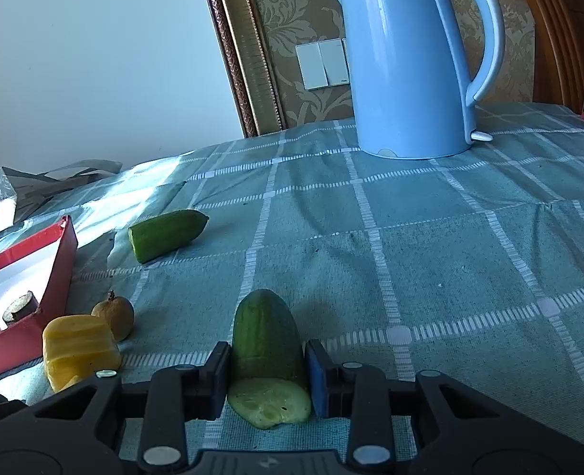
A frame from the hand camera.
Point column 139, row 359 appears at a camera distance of 19.1 cm.
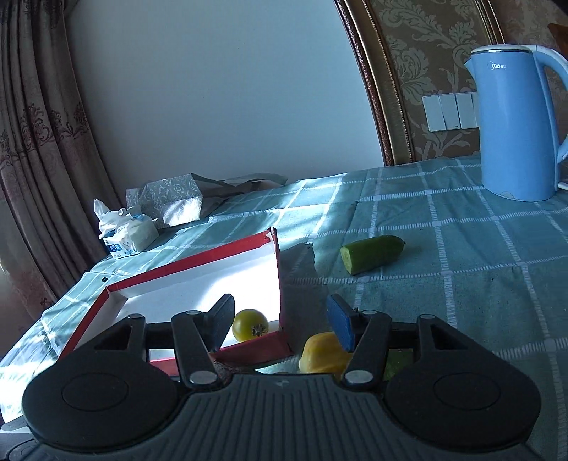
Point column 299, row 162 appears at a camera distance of 77.8 cm.
